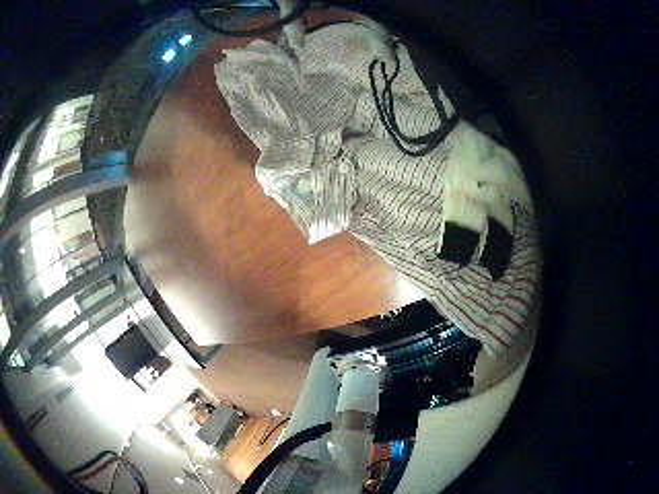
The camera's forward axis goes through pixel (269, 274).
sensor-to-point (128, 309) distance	1325 millimetres
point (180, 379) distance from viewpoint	4873 millimetres
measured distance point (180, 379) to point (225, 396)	2400 millimetres
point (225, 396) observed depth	3951 millimetres
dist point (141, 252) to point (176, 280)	230 millimetres
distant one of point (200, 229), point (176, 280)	Point (176, 280)
